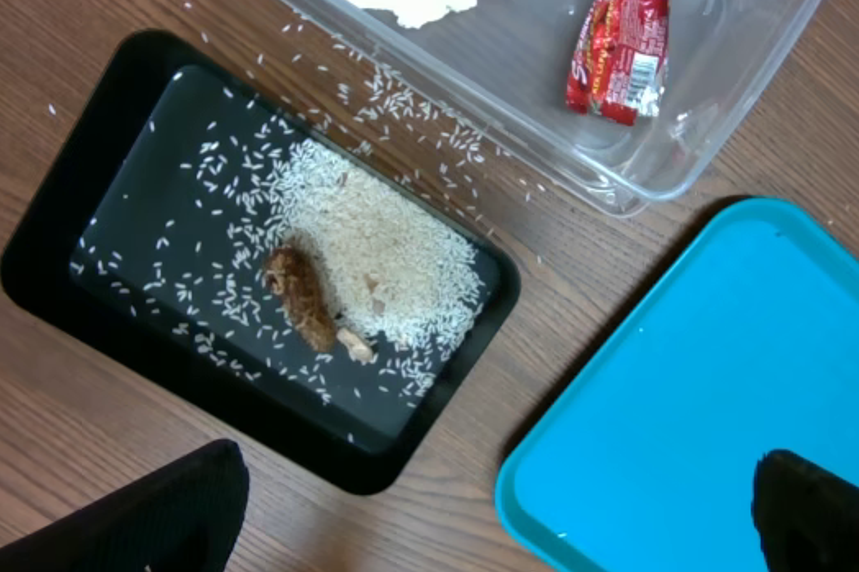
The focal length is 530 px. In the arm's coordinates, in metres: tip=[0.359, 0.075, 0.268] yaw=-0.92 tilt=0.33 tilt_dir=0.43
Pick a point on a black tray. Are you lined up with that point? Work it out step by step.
Black tray: pixel (117, 189)
Where the gripper would land: (472, 279)
Gap right in the image ≈ -0.229 m
Gap up in the image ≈ 0.057 m
Image right, in the arm's axes = (cos(yaw), sin(yaw)) = (cos(-0.92), sin(-0.92)) = (0.606, -0.796)
Image up, in the arm's axes = (-sin(yaw), cos(yaw)) = (0.796, 0.606)
Move = gap right × image right + gap up × image up = -0.229 × (0.606, -0.796) + 0.057 × (0.796, 0.606) = (-0.093, 0.217) m
New position = tip + move = (0.359, 0.075) + (-0.093, 0.217) = (0.266, 0.292) m
Distance to move = √((-0.093)² + 0.217²) = 0.236 m
Lined up (within 0.02 m)? 0.236 ≥ 0.02, so no
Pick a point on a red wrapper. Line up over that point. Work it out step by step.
Red wrapper: pixel (620, 51)
Where the gripper would land: (472, 279)
Gap right in the image ≈ 0.088 m
Gap up in the image ≈ 0.143 m
Image right, in the arm's axes = (cos(yaw), sin(yaw)) = (cos(-0.92), sin(-0.92)) = (0.606, -0.796)
Image up, in the arm's axes = (-sin(yaw), cos(yaw)) = (0.796, 0.606)
Move = gap right × image right + gap up × image up = 0.088 × (0.606, -0.796) + 0.143 × (0.796, 0.606) = (0.167, 0.017) m
New position = tip + move = (0.359, 0.075) + (0.167, 0.017) = (0.526, 0.092) m
Distance to move = √(0.167² + 0.017²) = 0.168 m
Lined up before the move (within 0.02 m)? 0.168 ≥ 0.02, so no
